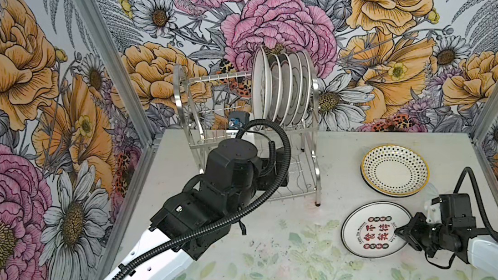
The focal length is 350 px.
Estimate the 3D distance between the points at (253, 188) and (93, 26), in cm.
72.1
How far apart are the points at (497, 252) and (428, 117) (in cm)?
73.2
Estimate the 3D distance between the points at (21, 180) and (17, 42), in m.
0.277
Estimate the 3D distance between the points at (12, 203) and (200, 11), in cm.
63.1
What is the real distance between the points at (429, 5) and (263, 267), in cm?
83.2
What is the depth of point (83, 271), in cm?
91.0
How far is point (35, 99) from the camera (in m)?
0.739
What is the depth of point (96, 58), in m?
0.967
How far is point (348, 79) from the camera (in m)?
1.107
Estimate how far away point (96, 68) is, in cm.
96.6
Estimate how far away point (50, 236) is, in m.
0.789
